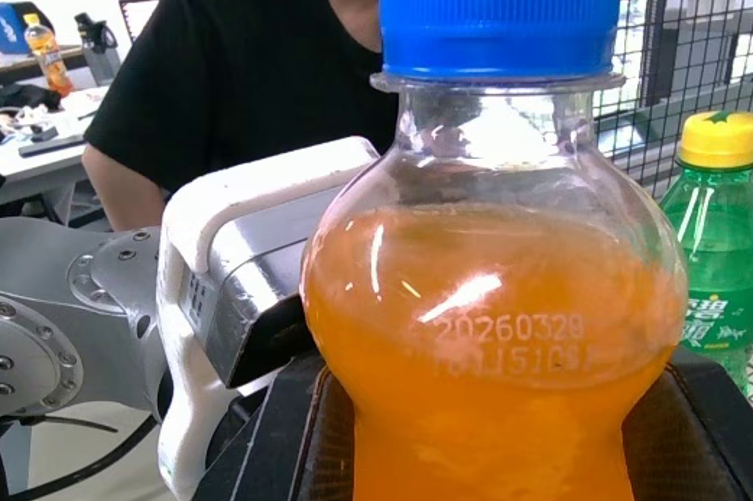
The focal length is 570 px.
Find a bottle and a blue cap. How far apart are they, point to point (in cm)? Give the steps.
Bottle: at (495, 279), depth ≈ 6.9 cm
Blue cap: at (440, 33), depth ≈ 6.3 cm
Offset across the image ≈ 2.8 cm
Depth offset = 6.9 - 6.3 = 0.6 cm
Distance = √(offset across the image² + depth offset²) = √(2.8² + 0.6²) = 2.9 cm
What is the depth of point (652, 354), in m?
0.072
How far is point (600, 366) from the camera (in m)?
0.069
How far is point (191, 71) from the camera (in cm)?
61.0
